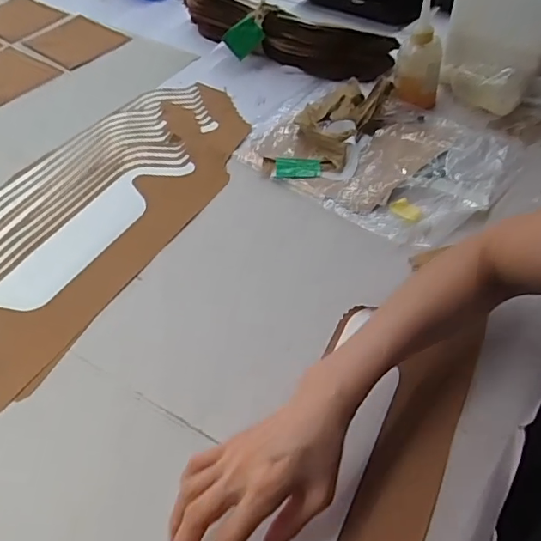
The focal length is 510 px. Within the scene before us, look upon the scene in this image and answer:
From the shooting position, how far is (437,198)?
0.65m

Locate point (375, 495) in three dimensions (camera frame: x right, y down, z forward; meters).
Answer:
(0.089, 0.189, 0.430)

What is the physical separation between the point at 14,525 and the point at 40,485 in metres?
0.04

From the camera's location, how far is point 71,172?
729 mm

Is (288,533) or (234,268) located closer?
(288,533)

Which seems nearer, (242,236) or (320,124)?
(242,236)

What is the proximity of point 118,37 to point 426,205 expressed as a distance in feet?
2.43

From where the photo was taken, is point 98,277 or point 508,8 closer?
point 98,277

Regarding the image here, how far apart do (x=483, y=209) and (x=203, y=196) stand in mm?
363

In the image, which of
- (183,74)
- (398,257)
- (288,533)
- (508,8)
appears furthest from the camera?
(183,74)

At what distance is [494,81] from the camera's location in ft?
2.44

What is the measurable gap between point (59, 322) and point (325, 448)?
344 mm

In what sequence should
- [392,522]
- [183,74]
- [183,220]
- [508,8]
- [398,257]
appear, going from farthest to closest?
[183,74], [508,8], [183,220], [398,257], [392,522]

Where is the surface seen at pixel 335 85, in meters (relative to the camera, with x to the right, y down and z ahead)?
(0.105, -0.301, 0.829)

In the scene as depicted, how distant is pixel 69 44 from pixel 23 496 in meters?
0.88

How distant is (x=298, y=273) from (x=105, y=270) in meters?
0.23

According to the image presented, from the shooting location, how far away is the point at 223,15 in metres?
0.91

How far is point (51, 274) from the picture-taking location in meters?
0.61

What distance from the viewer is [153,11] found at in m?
1.14

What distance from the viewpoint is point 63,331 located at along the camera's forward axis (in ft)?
1.83

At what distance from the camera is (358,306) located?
0.55m

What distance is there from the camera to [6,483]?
45.9 centimetres

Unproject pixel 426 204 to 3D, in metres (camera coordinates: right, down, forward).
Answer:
(0.195, -0.082, 0.640)
